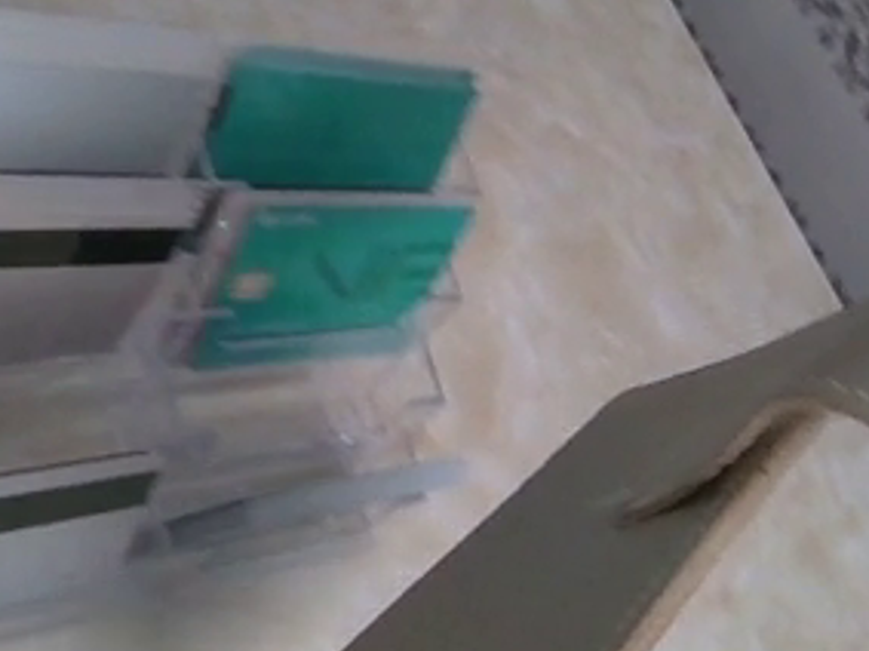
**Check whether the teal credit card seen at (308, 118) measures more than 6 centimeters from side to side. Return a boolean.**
false

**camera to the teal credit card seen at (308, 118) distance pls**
It's 314 millimeters away.

